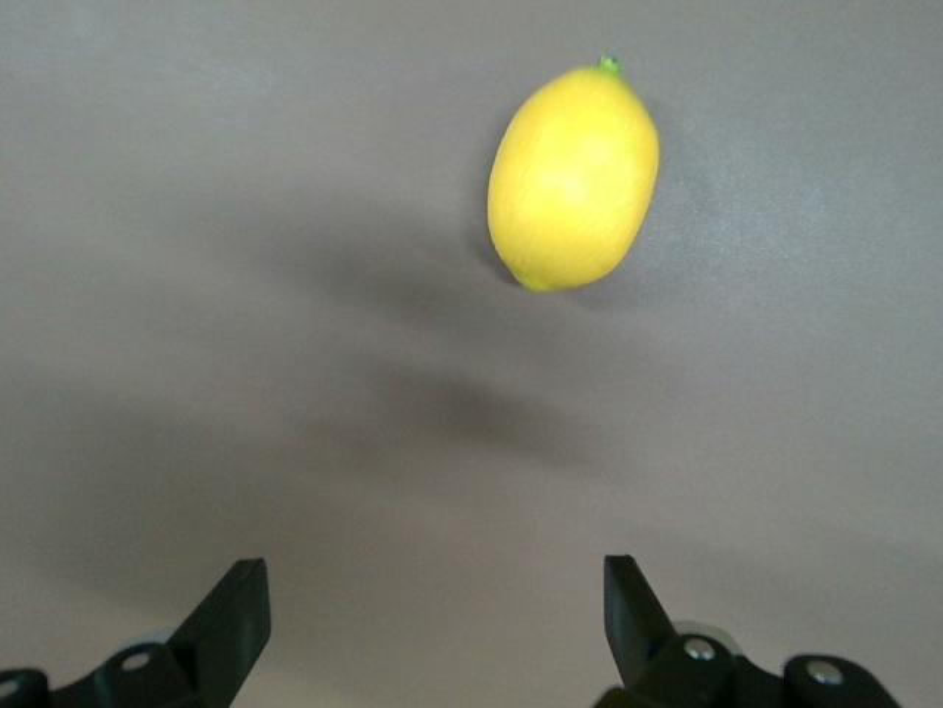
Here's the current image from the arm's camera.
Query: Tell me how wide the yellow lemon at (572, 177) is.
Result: About 2.7 in
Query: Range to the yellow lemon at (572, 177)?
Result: About 7.3 in
